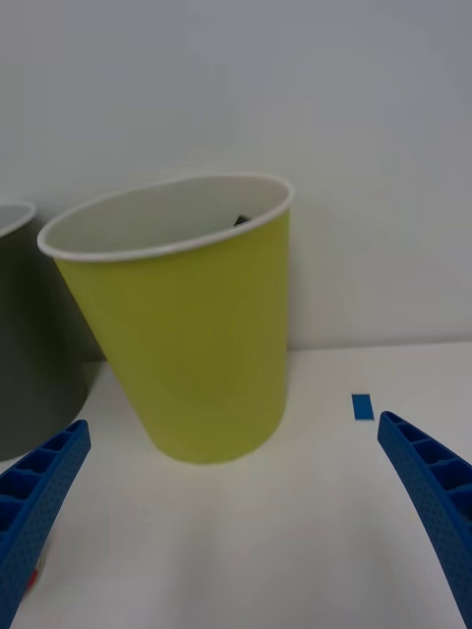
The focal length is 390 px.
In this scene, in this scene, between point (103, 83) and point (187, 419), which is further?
point (103, 83)

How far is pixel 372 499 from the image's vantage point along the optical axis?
1.043ft

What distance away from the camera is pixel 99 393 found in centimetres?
48.2

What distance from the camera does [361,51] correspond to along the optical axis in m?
0.326

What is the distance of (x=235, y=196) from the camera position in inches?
14.79

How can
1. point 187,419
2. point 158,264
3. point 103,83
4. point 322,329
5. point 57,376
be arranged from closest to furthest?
1. point 158,264
2. point 187,419
3. point 103,83
4. point 57,376
5. point 322,329

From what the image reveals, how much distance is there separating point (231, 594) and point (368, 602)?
0.094 meters

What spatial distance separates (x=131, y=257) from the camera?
0.754ft

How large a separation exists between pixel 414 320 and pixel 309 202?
20.2 cm

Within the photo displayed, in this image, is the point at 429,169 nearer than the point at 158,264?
No

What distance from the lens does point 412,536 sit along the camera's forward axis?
0.949 feet

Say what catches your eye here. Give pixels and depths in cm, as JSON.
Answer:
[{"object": "gray bin", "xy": [26, 345], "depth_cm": 37.4}, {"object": "light green bin", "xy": [192, 324], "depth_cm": 26.9}]

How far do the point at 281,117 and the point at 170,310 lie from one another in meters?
0.225

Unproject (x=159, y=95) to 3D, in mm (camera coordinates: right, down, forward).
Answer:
(-70, -206, 358)

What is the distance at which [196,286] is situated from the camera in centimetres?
24.9

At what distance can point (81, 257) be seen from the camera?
9.40 inches

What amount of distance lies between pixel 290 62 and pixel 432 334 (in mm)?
348

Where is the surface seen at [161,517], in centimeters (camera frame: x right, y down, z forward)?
(-6.3, 17.4, 32.9)
